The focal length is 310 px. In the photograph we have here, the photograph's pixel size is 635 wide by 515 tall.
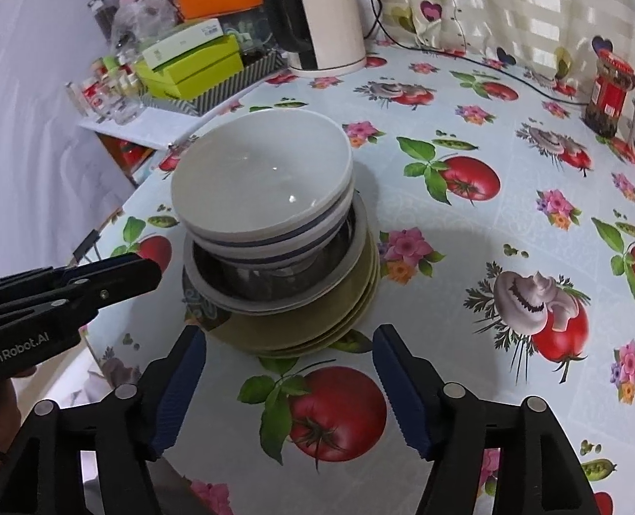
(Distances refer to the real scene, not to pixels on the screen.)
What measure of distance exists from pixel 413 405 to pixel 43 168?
3.911 feet

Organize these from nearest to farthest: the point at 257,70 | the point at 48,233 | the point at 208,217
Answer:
the point at 208,217 < the point at 257,70 < the point at 48,233

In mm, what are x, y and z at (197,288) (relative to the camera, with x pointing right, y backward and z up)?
(-76, -183, -20)

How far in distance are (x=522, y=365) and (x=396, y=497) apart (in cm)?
12.4

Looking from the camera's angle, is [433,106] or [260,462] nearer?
[260,462]

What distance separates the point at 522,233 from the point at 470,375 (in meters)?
0.139

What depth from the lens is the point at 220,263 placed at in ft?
0.714

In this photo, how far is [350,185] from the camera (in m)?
0.164

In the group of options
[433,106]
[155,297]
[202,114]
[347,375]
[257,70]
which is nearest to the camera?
[347,375]

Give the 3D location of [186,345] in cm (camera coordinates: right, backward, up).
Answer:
(-4.5, -9.6, -3.1)

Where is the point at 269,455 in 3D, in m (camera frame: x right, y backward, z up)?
(-0.029, -0.173, -0.134)

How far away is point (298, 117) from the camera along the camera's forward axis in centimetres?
18.8

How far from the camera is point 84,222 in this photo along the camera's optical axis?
3.011 ft

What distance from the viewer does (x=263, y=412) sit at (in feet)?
0.627

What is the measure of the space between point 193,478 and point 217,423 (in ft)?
0.161

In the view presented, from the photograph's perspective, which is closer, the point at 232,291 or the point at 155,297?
the point at 232,291

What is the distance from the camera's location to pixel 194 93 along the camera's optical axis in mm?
465

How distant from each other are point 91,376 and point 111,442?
1.873 feet

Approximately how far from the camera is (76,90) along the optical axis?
641mm

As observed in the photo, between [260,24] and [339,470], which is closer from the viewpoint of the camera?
[339,470]

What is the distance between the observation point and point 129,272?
137mm

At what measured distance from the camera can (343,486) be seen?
0.507 feet

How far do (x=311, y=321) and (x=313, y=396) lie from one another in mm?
55
